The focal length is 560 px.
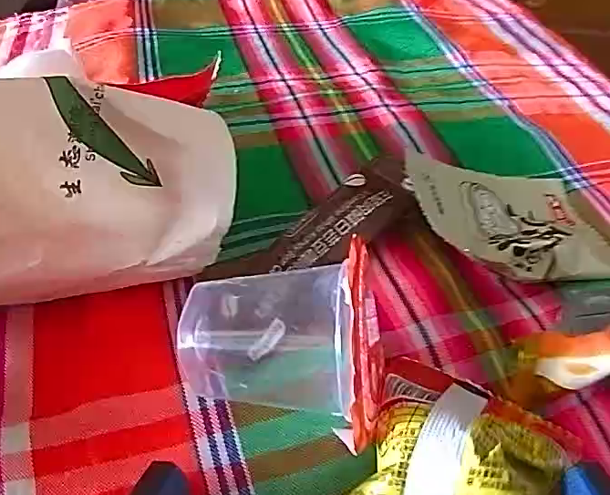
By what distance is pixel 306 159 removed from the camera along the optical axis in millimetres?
214

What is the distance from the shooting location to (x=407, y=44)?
0.295 meters

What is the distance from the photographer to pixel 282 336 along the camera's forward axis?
0.362 ft

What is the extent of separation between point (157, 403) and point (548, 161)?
18.1 centimetres

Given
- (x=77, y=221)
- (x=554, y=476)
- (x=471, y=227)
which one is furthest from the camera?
(x=471, y=227)

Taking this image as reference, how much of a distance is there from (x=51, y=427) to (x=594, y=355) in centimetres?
13.6

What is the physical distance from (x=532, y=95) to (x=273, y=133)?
0.137 meters

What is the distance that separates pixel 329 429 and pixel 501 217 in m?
0.103

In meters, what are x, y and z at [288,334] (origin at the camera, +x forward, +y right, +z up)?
(0.110, -0.003, -0.017)

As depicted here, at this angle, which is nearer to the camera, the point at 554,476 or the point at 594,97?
the point at 554,476

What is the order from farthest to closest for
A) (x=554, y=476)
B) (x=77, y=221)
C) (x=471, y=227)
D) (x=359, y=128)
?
(x=359, y=128), (x=471, y=227), (x=77, y=221), (x=554, y=476)

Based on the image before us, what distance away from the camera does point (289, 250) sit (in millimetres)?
166

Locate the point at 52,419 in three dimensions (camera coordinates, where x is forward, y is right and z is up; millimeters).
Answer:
(128, -66, -41)

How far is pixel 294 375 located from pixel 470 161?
0.459 ft

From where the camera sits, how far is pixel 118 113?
12.7 cm

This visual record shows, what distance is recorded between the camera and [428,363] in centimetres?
14.7

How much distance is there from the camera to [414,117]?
23.9 centimetres

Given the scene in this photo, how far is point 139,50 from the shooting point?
0.871ft

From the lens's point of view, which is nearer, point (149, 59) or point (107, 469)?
point (107, 469)

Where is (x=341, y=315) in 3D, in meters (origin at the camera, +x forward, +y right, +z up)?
(0.105, 0.007, -0.013)

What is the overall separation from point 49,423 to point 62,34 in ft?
0.794

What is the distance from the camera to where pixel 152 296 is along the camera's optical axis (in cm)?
16.1

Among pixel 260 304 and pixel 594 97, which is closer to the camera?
pixel 260 304
